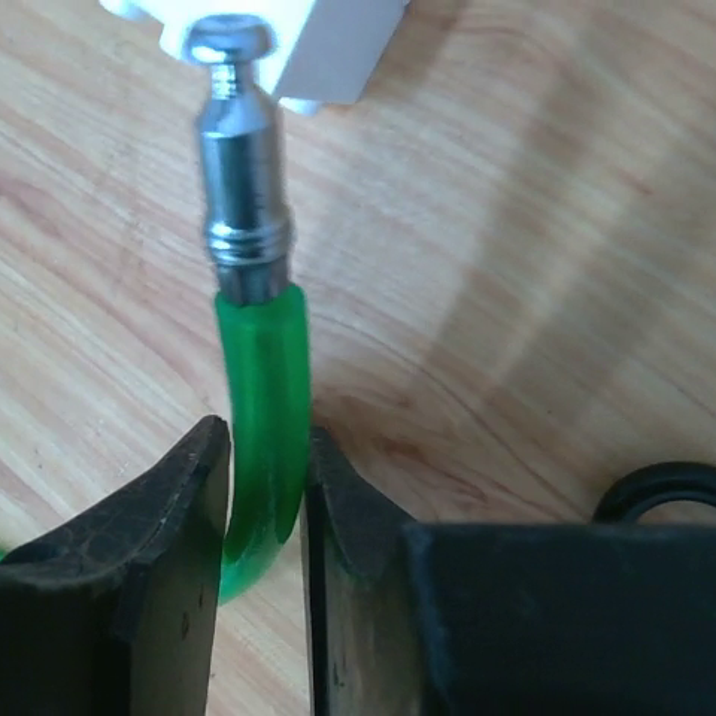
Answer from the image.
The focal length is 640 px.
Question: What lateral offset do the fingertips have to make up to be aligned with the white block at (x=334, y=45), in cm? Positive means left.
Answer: -1.4

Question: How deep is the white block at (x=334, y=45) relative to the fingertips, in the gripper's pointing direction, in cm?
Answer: 2.7

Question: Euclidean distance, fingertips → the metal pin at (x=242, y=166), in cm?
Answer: 7.3

